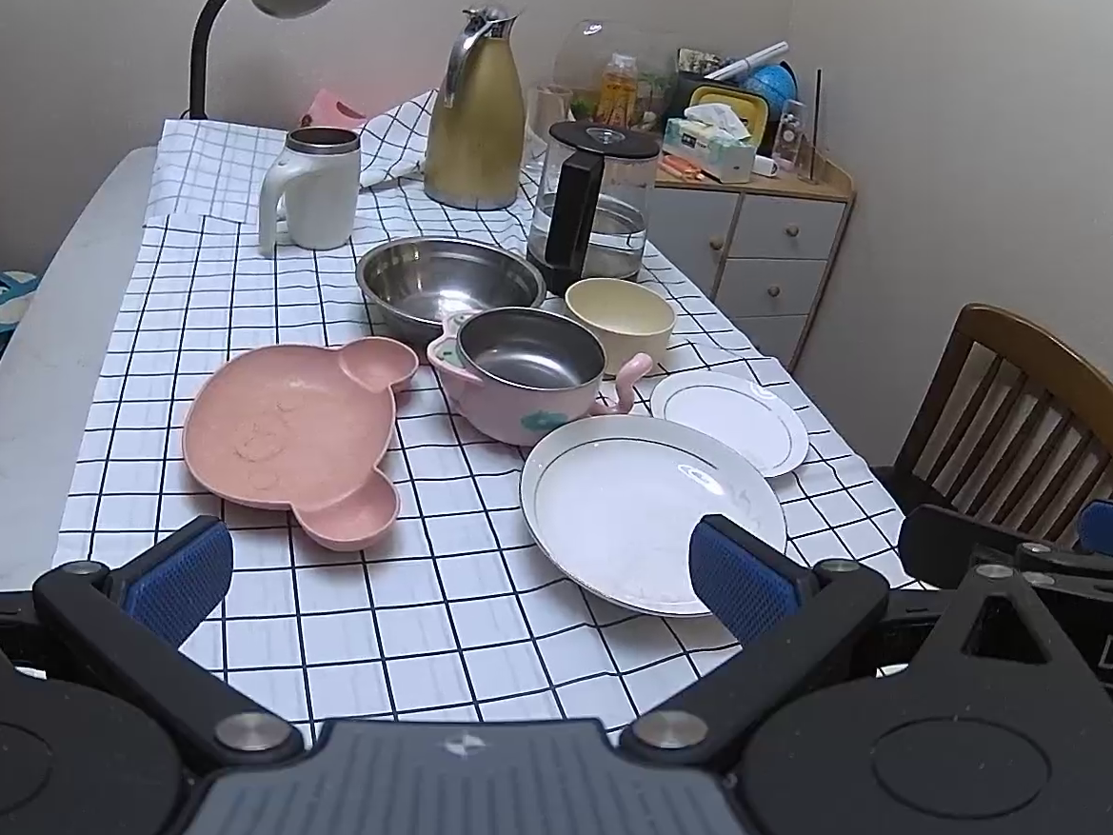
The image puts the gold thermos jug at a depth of 0.979 m.
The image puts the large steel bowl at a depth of 0.750 m.
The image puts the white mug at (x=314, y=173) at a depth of 0.783 m.
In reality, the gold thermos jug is 0.124 m wide.
